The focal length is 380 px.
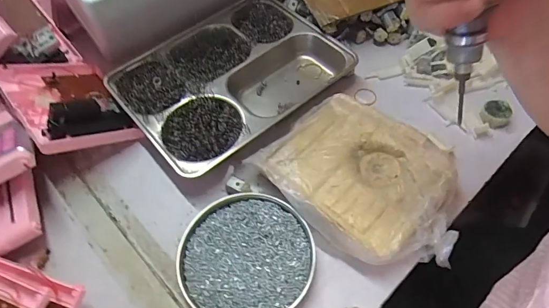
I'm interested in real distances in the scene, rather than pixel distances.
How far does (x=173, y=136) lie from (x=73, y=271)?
0.18 m

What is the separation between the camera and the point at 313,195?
41.0 cm

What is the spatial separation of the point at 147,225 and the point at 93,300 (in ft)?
0.30

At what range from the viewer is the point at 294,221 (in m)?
0.40

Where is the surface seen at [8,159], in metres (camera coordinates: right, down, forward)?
(-0.265, 0.006, 0.382)

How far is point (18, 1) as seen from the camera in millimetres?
556

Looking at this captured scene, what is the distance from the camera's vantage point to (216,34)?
573mm

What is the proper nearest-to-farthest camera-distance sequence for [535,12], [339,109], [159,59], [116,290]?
[535,12], [116,290], [339,109], [159,59]

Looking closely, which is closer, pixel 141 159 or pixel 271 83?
pixel 141 159

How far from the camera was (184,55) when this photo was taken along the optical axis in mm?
560

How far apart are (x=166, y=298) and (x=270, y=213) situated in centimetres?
13.5

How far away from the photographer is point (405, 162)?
1.410ft

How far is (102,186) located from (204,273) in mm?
181

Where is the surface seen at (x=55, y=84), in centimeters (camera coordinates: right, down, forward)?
(-28.9, -9.1, 50.5)

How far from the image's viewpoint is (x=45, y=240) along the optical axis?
412 millimetres

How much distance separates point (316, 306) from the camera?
1.211 ft

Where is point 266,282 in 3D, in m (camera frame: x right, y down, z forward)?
(-0.007, 0.125, 0.366)

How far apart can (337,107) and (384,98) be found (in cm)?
9.0

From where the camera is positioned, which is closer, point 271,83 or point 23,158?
point 23,158

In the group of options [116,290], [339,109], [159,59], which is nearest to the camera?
[116,290]

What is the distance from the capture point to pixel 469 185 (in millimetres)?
438

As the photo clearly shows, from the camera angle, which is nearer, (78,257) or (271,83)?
(78,257)

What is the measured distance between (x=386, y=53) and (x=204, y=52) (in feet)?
0.89
